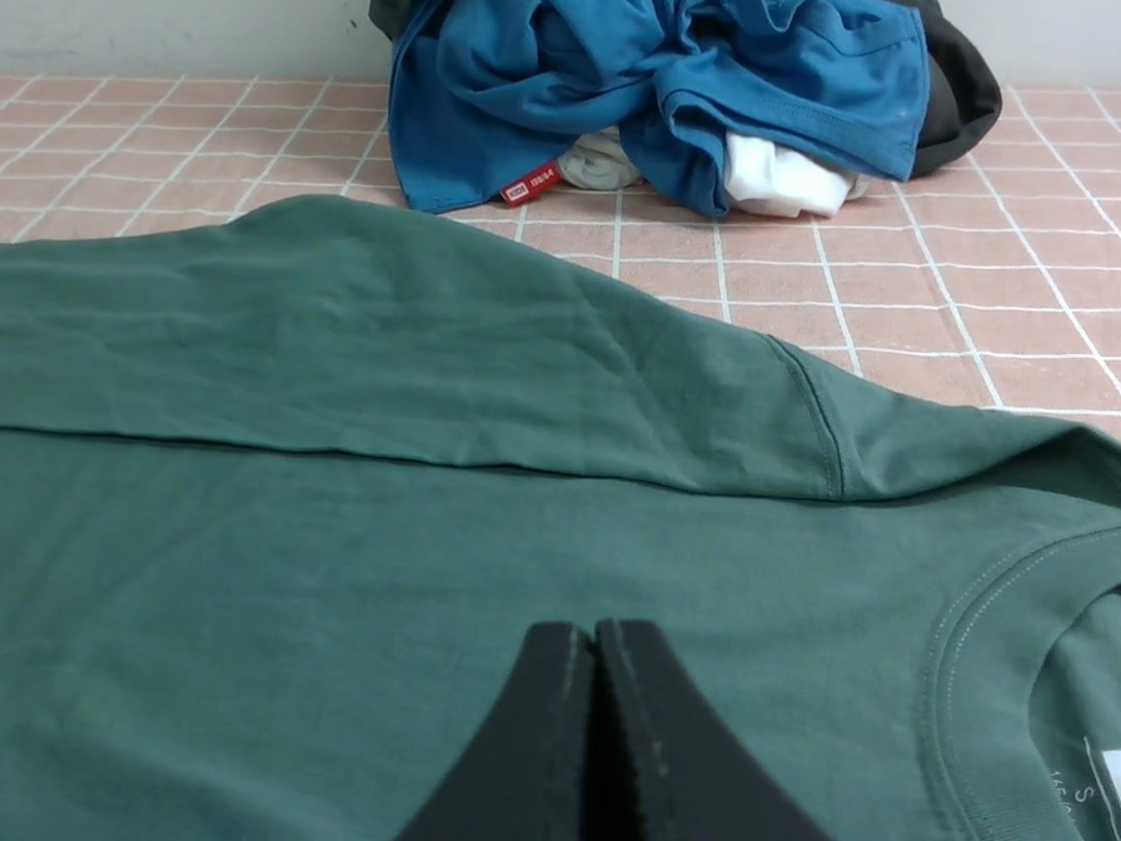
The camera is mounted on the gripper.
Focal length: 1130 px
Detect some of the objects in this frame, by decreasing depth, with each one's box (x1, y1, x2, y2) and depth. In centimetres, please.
1. white cloth: [557, 128, 641, 191], 59.4 cm
2. white cloth: [723, 133, 868, 218], 54.4 cm

